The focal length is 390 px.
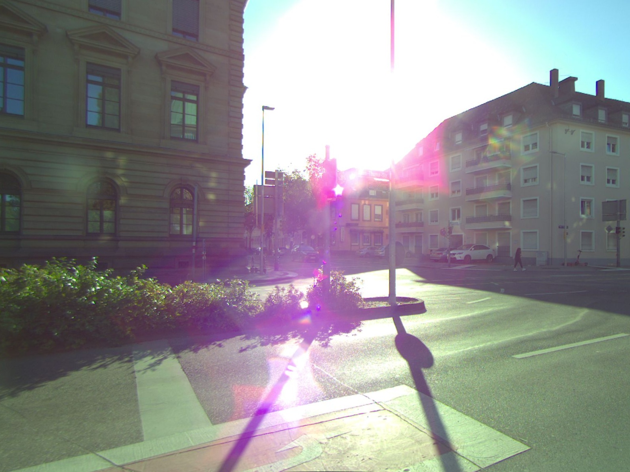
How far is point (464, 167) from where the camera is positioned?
37431mm

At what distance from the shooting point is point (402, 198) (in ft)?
154

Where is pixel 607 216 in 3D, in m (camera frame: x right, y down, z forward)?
(25.11, -1.58, 32.25)

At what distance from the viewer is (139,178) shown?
59.8 feet

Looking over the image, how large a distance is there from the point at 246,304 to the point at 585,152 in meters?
34.9

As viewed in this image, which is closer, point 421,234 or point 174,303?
point 174,303

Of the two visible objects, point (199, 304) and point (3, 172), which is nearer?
point (199, 304)

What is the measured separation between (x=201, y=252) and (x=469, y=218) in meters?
28.2

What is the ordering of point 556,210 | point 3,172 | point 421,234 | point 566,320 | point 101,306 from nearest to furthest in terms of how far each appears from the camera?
1. point 101,306
2. point 566,320
3. point 3,172
4. point 556,210
5. point 421,234

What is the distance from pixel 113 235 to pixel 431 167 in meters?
35.1

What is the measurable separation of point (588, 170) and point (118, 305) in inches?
1458

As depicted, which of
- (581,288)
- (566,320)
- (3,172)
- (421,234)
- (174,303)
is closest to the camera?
(174,303)

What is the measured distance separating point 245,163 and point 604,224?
28.4 metres

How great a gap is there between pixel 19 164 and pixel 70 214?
8.33 ft

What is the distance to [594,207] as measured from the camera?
31.8 metres

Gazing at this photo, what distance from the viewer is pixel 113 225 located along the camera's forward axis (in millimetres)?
18154

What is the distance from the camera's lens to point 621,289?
39.8 ft

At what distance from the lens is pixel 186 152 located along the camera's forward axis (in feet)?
62.4

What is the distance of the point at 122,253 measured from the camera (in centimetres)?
1774

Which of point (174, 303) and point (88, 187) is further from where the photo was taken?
point (88, 187)

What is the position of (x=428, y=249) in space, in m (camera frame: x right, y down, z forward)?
(10.88, 1.26, 36.78)

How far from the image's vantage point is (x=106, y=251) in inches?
685

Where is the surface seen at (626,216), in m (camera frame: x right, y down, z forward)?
(27.62, -1.68, 33.21)
